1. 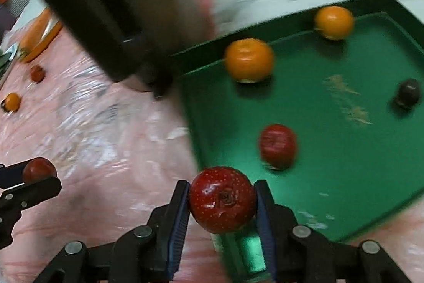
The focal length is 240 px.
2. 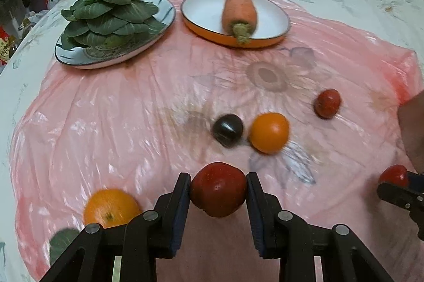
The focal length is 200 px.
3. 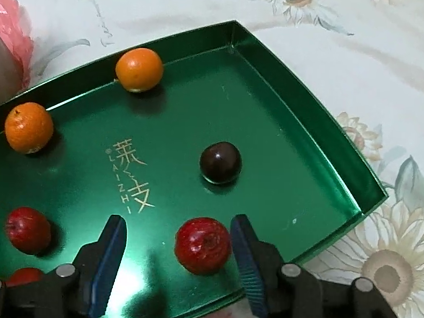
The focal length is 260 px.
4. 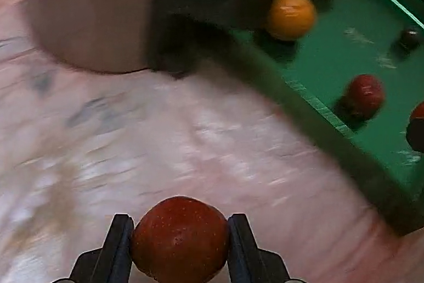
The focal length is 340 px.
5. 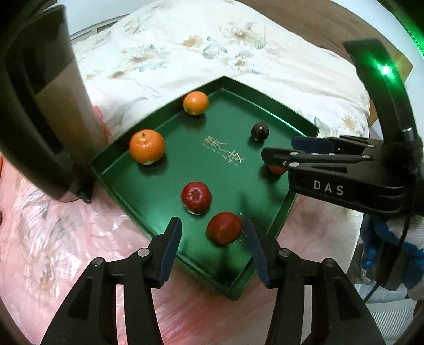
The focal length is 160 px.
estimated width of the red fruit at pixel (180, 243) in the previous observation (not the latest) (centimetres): 3.2
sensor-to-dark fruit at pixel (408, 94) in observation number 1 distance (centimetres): 16.6
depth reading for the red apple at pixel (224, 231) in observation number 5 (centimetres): 14.4
